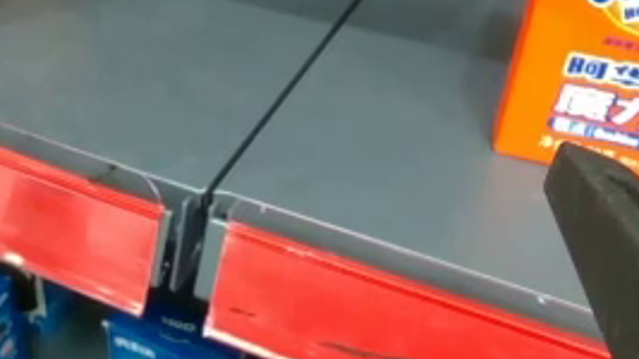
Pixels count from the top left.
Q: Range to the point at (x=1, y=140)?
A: 29.0 centimeters
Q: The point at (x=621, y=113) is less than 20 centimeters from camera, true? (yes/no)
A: no
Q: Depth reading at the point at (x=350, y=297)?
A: 25.5 centimeters
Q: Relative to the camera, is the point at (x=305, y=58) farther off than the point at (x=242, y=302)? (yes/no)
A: yes
